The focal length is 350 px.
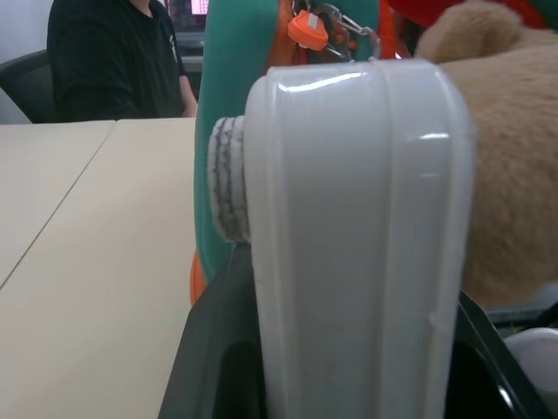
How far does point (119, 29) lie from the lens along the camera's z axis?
86.7 cm

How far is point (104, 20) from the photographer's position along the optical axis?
2.778 feet

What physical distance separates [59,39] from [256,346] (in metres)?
1.037

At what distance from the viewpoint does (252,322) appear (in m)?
0.062

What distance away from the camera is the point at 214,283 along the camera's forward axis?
7.1cm

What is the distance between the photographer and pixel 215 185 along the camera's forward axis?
0.063 m

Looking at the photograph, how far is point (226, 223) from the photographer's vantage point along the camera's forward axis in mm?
64

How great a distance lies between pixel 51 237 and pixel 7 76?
77.9 centimetres

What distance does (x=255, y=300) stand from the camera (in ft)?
0.211

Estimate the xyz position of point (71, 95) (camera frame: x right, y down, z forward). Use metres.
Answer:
(-0.517, -0.289, 0.849)

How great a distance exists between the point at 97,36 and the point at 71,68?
103 mm

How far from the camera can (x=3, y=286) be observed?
0.998ft

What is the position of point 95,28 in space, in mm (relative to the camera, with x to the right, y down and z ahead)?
(-455, -454, 842)

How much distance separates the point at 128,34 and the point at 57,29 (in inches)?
6.28
